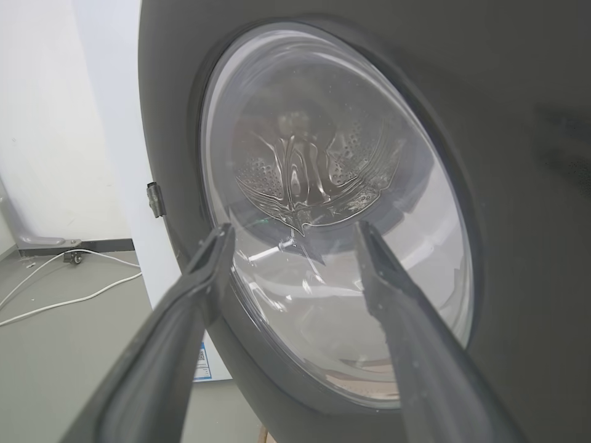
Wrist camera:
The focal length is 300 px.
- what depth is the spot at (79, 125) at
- Around 920 mm
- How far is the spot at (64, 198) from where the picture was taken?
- Around 1028 mm
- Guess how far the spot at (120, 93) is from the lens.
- Around 371 mm
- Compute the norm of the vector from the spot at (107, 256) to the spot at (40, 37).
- Around 704 mm
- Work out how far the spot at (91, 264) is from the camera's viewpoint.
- Around 1071 mm
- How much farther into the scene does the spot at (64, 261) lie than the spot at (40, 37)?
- Around 286 mm
